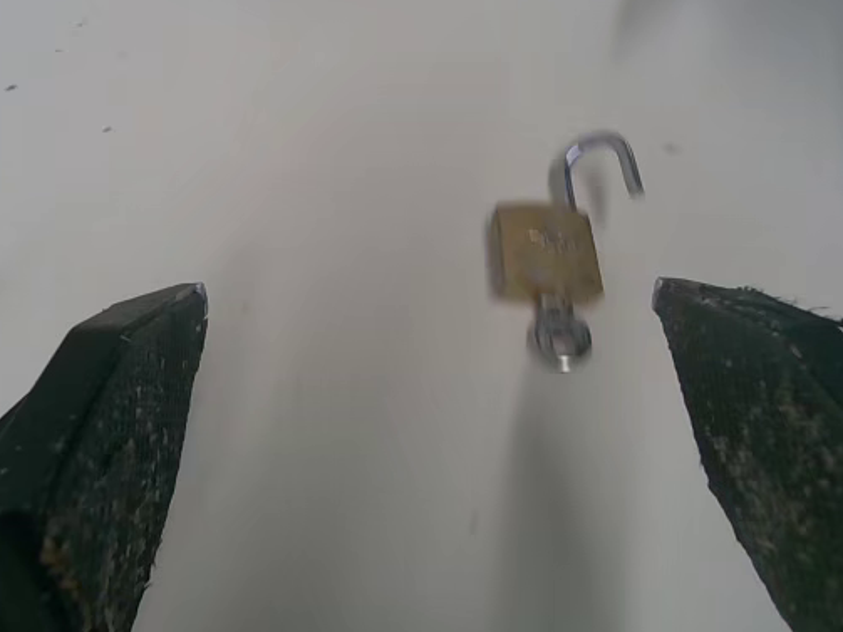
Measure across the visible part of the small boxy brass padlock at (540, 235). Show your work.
Actual size ≈ 2.6 cm
Endpoints: (491, 219), (596, 254)
Apparent size = √((596 - 491)² + (254 - 219)²) = 111 px
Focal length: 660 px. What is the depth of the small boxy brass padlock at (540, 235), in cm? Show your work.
Distance from the camera = focal length · actual size / apparent size = 660 · 2.6 / 111 = 15.5 cm
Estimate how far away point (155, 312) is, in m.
0.085
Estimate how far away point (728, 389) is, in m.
0.081
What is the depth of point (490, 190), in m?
0.171
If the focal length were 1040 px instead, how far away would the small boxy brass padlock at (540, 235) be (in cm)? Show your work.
Distance from the camera = focal length · actual size / apparent size = 1040 · 2.6 / 111 = 24.4 cm
